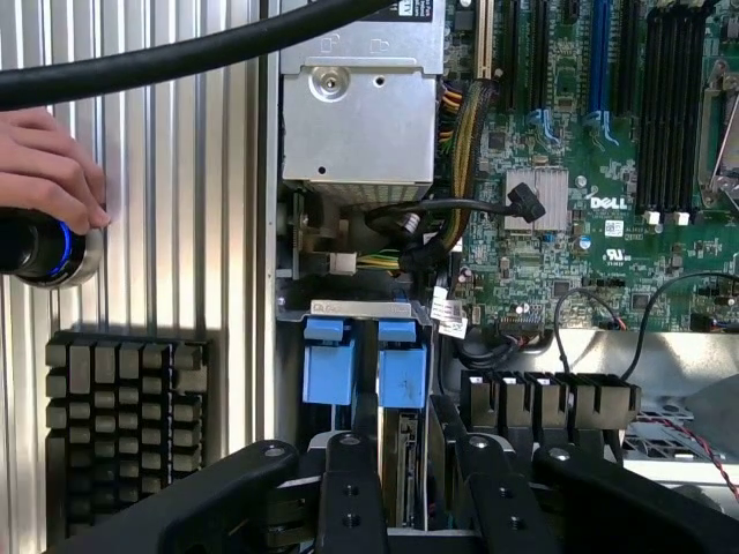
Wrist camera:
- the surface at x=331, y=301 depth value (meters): 0.204
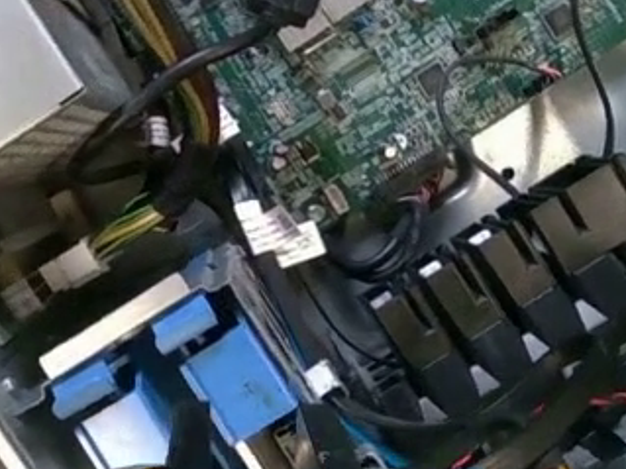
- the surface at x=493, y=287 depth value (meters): 0.278
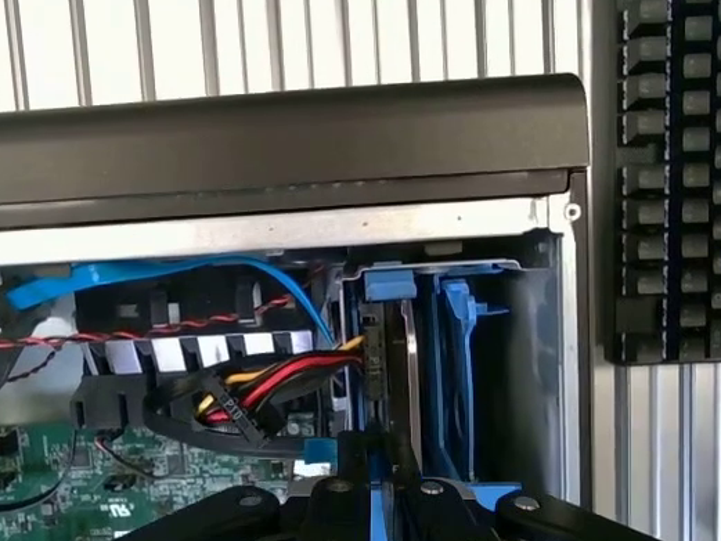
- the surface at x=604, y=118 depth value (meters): 0.333
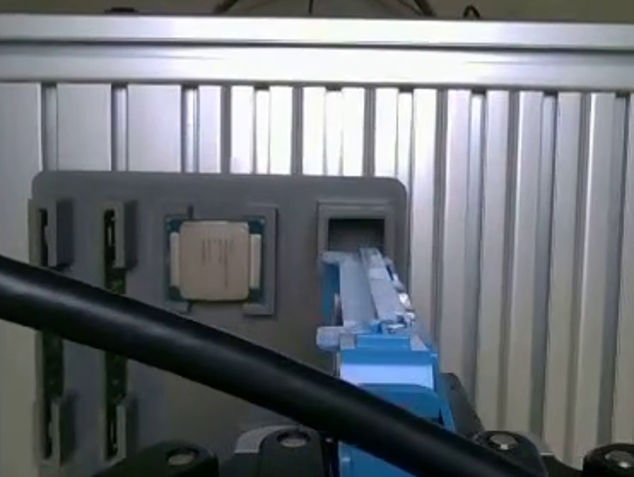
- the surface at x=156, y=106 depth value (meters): 0.374
